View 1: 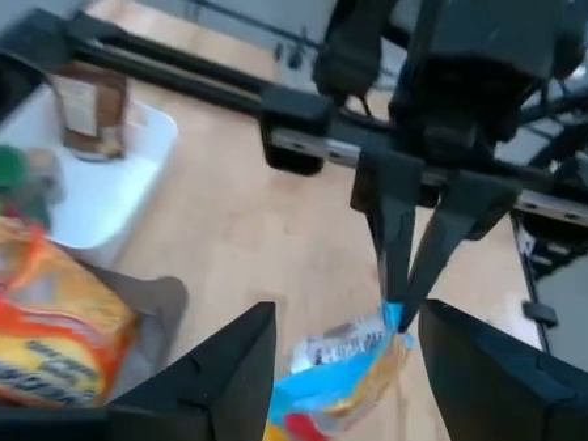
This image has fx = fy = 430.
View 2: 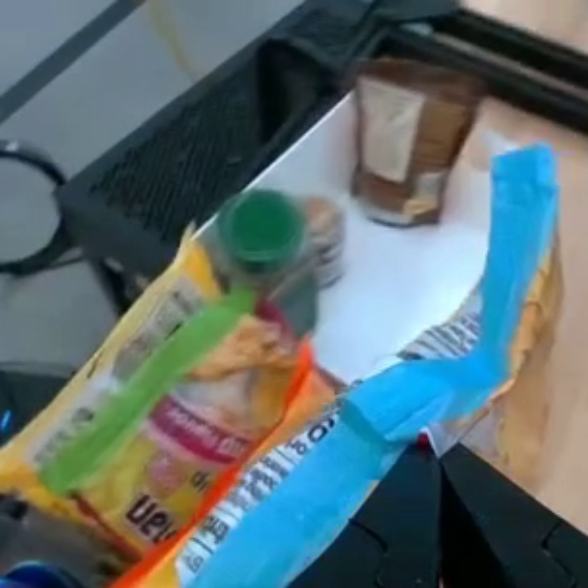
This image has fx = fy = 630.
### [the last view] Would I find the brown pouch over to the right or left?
right

